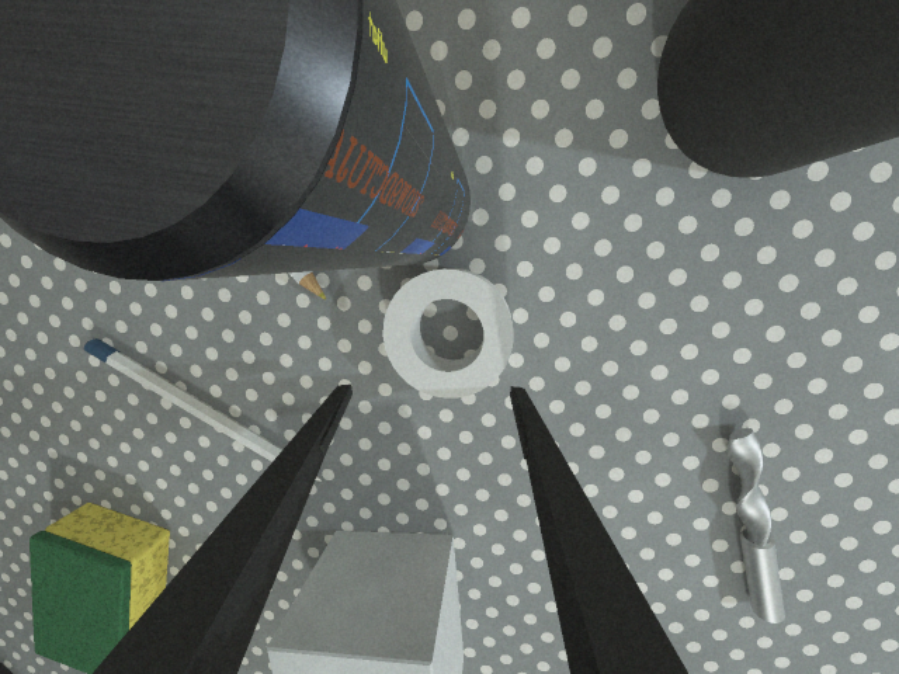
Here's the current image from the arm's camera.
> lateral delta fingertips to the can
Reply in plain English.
My estimate is 0.010 meters left.
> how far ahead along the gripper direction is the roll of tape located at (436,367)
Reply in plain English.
0.009 meters or so.
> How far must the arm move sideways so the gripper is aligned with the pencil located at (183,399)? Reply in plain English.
It's 0.136 meters left.
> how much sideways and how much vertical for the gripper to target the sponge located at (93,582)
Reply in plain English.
Adjust 0.190 meters left and 0.121 meters down.
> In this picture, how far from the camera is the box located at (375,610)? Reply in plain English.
0.155 meters.
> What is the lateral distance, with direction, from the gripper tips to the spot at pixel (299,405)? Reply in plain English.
Should be 0.073 meters left.
